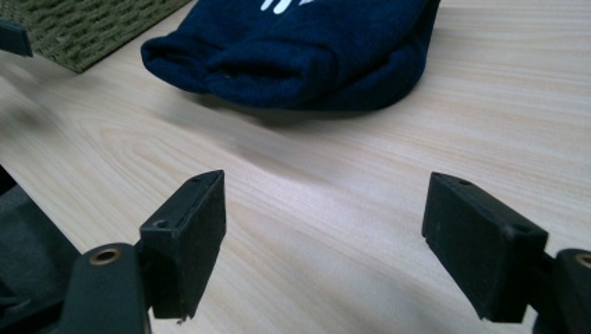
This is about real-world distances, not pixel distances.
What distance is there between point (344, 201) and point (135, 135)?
0.586 ft

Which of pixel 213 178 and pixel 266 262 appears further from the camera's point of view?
pixel 266 262

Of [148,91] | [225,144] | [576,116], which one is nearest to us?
[576,116]

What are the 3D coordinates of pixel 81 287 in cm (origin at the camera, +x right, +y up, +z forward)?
(-3.8, -2.2, 5.4)

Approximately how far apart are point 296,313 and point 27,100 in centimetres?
39.3

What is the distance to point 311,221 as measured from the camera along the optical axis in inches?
5.90

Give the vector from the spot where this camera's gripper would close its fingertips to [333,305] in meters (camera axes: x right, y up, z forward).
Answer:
(0.007, -0.050, 0.011)

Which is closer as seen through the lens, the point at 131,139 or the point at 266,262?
the point at 266,262

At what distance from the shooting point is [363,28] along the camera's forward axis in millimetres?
171

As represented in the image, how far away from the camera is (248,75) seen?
0.624 feet

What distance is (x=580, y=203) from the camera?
12.4 cm

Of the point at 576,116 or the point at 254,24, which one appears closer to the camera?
the point at 576,116

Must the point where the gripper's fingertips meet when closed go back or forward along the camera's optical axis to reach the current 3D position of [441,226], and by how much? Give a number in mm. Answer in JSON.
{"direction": "back", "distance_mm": 26}

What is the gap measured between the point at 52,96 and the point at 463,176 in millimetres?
399

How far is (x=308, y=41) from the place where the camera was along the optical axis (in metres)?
0.170

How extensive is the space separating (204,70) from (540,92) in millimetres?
204

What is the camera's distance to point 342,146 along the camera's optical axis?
0.176 metres

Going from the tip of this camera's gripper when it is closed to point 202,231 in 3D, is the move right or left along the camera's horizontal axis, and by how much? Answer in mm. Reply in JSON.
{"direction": "left", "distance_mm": 33}

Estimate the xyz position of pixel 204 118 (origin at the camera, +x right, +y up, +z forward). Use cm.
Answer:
(-6.9, 3.6, 22.9)

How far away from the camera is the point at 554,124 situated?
0.151 metres

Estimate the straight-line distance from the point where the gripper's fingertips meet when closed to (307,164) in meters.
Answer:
0.062

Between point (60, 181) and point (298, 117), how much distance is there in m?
0.184

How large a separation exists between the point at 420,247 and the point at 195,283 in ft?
0.314

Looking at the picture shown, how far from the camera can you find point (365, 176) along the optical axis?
0.523 ft

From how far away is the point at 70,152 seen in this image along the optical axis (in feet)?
0.811

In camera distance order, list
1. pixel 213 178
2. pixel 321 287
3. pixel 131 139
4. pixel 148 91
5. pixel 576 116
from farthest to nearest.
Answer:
1. pixel 148 91
2. pixel 131 139
3. pixel 576 116
4. pixel 321 287
5. pixel 213 178

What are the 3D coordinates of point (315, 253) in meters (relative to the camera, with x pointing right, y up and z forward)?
(0.009, -0.040, 0.139)
